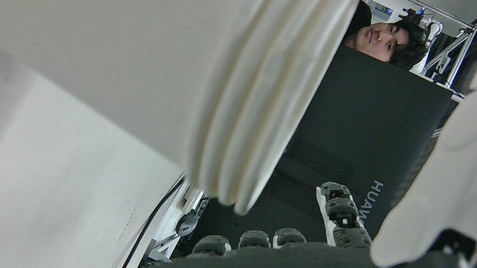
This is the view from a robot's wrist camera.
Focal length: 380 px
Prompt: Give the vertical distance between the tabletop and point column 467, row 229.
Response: It's 17.0 centimeters up.

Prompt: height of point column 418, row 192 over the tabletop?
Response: Its height is 15.9 centimeters.

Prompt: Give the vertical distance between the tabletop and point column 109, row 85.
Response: It's 7.8 centimeters up.

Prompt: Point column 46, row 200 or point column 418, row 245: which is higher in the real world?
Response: Point column 418, row 245 is higher.

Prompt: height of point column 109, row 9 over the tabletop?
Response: Its height is 7.3 centimeters.

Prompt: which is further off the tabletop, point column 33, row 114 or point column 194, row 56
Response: It's point column 194, row 56.

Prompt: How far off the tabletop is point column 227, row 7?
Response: It's 10.1 centimeters up.

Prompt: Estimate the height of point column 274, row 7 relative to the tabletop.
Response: It's 11.1 centimeters up.

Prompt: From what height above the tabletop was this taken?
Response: It's 13.1 centimeters up.

